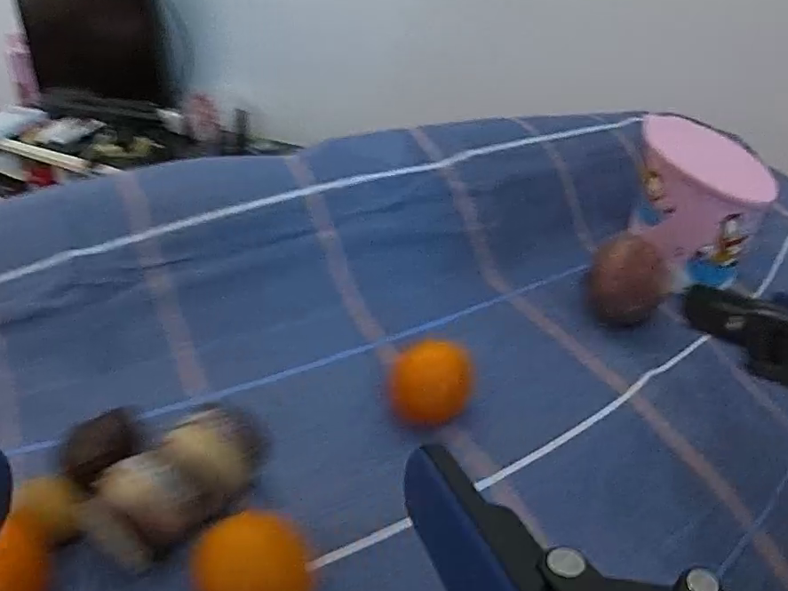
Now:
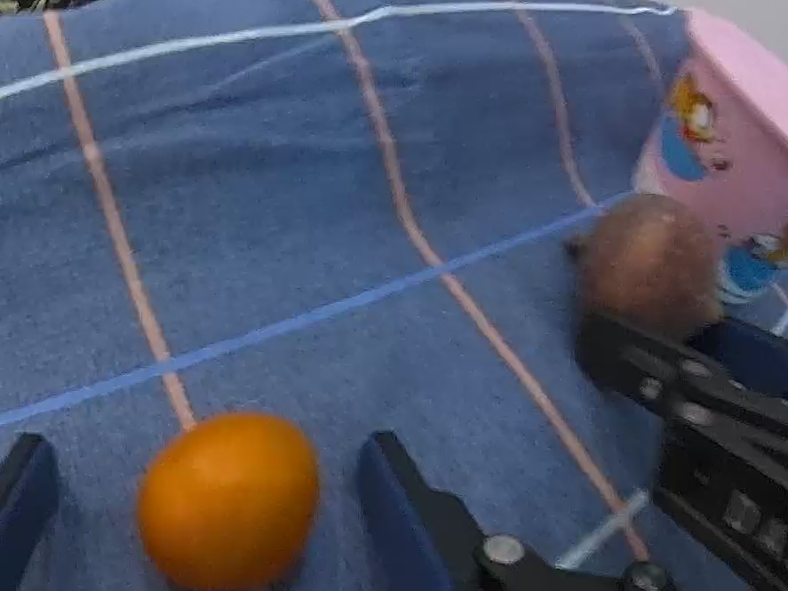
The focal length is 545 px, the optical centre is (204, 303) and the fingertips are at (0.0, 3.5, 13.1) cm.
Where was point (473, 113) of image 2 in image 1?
[519, 207]
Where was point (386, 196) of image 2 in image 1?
[472, 260]
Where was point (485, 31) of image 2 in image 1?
[522, 158]
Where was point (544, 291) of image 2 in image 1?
[572, 299]
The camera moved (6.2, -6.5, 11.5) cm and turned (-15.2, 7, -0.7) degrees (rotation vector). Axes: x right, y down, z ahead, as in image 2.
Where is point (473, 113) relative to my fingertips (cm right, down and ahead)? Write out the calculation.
Match in image 1: (519, 207)
Lens distortion: too large to triangulate
Depth ≈ 16.8 cm
Right of the camera ≈ 9.6 cm
Down from the camera ≈ -6.8 cm
Offset = (right, down, depth) - fingertips = (9.6, -6.8, 16.8) - (0.0, 3.5, 13.1) = (9.6, -10.3, 3.7) cm
Between the fingers? no
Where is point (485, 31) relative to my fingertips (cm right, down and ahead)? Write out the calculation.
Match in image 1: (522, 158)
Lens distortion: too large to triangulate
Depth ≈ 16.5 cm
Right of the camera ≈ 10.5 cm
Down from the camera ≈ -10.2 cm
Offset = (right, down, depth) - fingertips = (10.5, -10.2, 16.5) - (0.0, 3.5, 13.1) = (10.5, -13.7, 3.4) cm
Between the fingers? no
